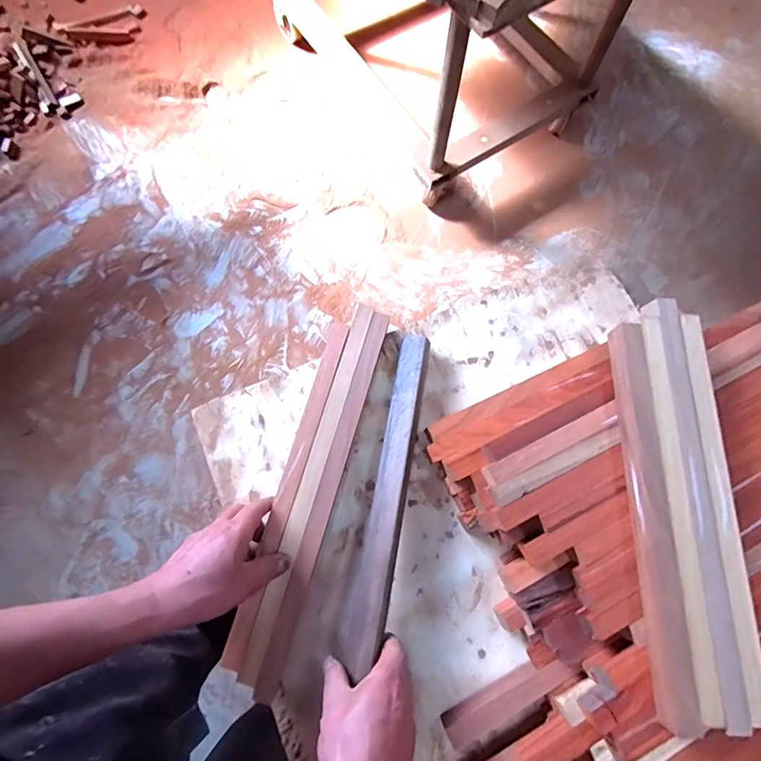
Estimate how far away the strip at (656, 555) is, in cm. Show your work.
Endpoints: (619, 325), (685, 739)
Real span ≈ 39.7 cm
Span in pixels = √((685 - 619)² + (739 - 325)²) = 419 px
Focal length ≈ 450 px
Depth = focal length × real span / span in pixels = 450 × 39.7 / 419 = 42.6 cm
